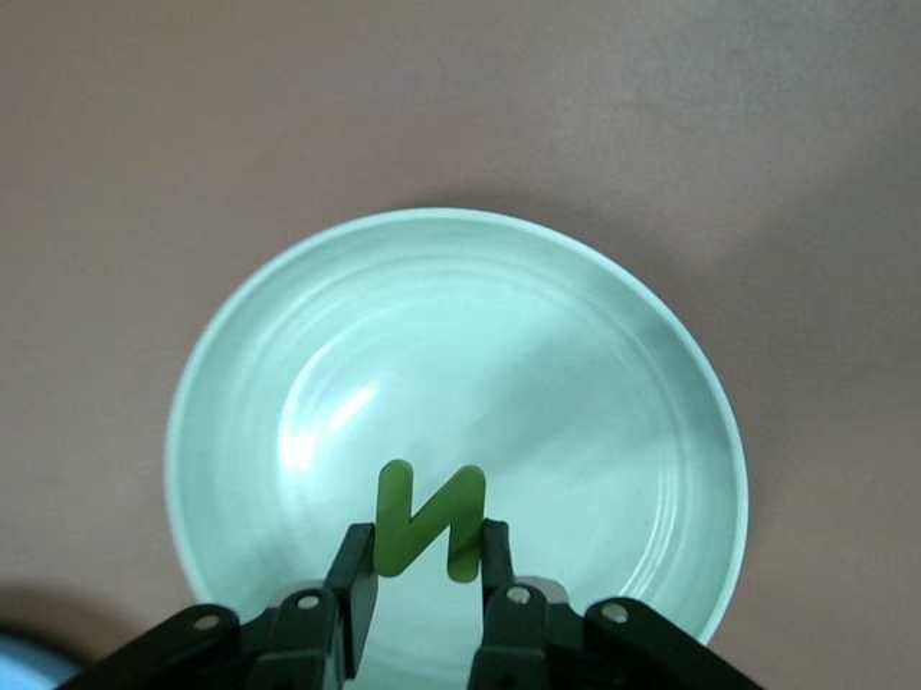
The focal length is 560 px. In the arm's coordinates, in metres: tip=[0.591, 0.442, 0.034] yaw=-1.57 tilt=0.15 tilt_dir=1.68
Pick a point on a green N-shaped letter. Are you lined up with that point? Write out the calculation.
Green N-shaped letter: pixel (429, 522)
Where the gripper would land: (427, 549)
Error right in the picture ≈ 0.004 m
Error up in the picture ≈ 0.015 m
Picture right, in the arm's axes = (cos(yaw), sin(yaw)) = (cos(-1.57), sin(-1.57)) = (0.001, -1.000)
Picture up, in the arm's axes = (-sin(yaw), cos(yaw)) = (1.000, 0.001)
Move = error right * picture right + error up * picture up = 0.004 * (0.001, -1.000) + 0.015 * (1.000, 0.001) = (0.015, -0.004) m
Target = tip + move = (0.591, 0.442) + (0.015, -0.004) = (0.606, 0.438) m
Distance to move = sqrt(0.015^2 + (-0.004)^2) = 0.016 m
Lined up (within 0.02 m)? 0.016 < 0.02, so yes
